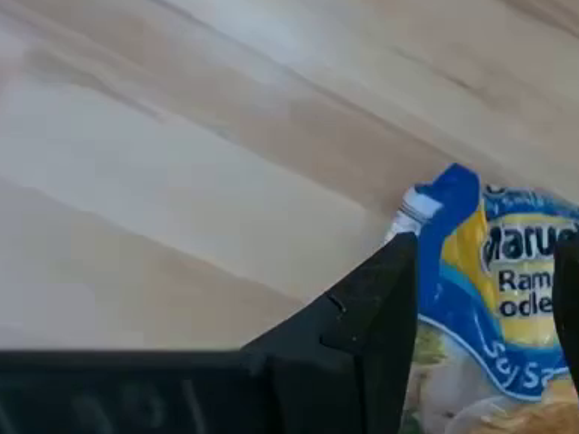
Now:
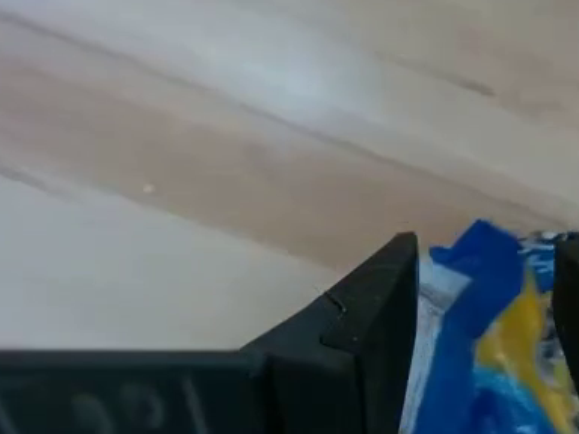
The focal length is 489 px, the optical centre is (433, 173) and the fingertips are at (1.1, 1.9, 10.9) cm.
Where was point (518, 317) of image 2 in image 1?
[470, 230]
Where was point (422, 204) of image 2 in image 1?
[411, 155]
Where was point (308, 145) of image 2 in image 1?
[335, 107]
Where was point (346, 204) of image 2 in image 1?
[358, 150]
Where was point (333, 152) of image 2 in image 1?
[352, 114]
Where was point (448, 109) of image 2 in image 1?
[436, 93]
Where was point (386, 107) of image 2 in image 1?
[394, 87]
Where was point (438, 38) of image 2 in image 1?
[435, 43]
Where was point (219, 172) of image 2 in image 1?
[271, 119]
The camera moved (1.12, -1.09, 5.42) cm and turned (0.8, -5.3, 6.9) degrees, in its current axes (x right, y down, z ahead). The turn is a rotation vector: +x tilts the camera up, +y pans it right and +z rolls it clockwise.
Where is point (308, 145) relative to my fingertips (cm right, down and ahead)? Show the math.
In image 1: (335, 107)
Lens distortion: small
Without the rotation = (335, 107) rotated by (-0.8, 5.3, -6.9) degrees = (375, 124)
Parallax in x = 375 - 308 = 67 px
Pixels from centre = 375 - 433 = -58 px
Depth = (focal length * move right - pixels from centre * move ahead) / parallax = (489 * 1.12 - (-58) * 5.42) / 67 = (547.68 - (-314.36)) / 67 = 862.04 / 67 = 12.9 cm
Right of the camera = (x - centre x) * depth / focal length = (308 - 433) * 12.9 / 489 = -3.3 cm
Down from the camera = (y - centre y) * depth / focal length = (145 - 173) * 12.9 / 489 = -0.7 cm
Offset = (right, down, depth) - fingertips = (-3.3, -0.7, 12.9) - (1.1, 1.9, 10.9) = (-4.4, -2.6, 2.0) cm
Would closing now pinch that exact spot? no
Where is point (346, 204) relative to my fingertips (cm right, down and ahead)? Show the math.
In image 1: (358, 150)
Lens distortion: small
Without the rotation = (358, 150) rotated by (-0.8, 5.3, -6.9) degrees = (402, 163)
Parallax in x = 402 - 346 = 56 px
Pixels from centre = 402 - 433 = -31 px
Depth = (focal length * move right - pixels from centre * move ahead) / parallax = (489 * 1.12 - (-31) * 5.42) / 56 = (547.68 - (-168.02)) / 56 = 715.7 / 56 = 12.8 cm
Right of the camera = (x - centre x) * depth / focal length = (346 - 433) * 12.8 / 489 = -2.3 cm
Down from the camera = (y - centre y) * depth / focal length = (204 - 173) * 12.8 / 489 = 0.8 cm
Offset = (right, down, depth) - fingertips = (-2.3, 0.8, 12.8) - (1.1, 1.9, 10.9) = (-3.4, -1.1, 1.9) cm
Would closing now pinch that exact spot? no
